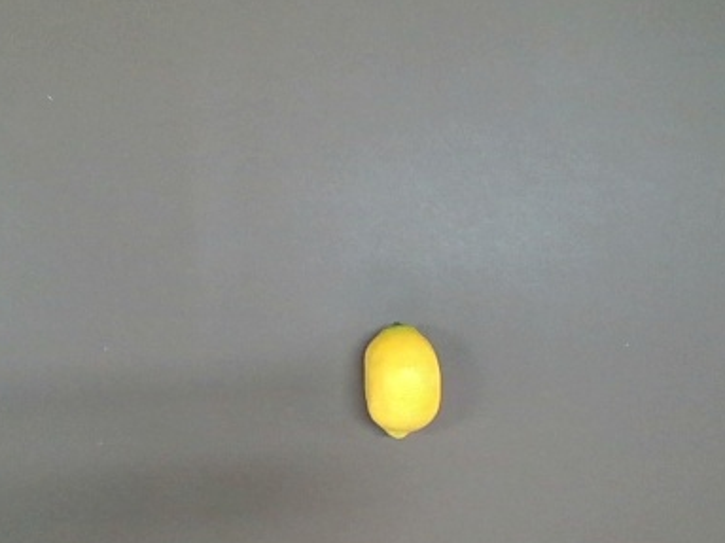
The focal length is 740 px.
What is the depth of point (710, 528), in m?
0.634
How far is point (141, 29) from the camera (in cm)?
59.3
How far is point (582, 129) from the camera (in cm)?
59.8
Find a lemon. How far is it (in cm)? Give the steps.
Location: (404, 381)
Edge pixels: (399, 324), (406, 435)
Span in the image = √((406 - 399)² + (435 - 324)²) = 111 px
Actual span ≈ 8.7 cm
Distance = focal length × actual span / span in the image = 740 × 8.7 / 111 = 58.0 cm
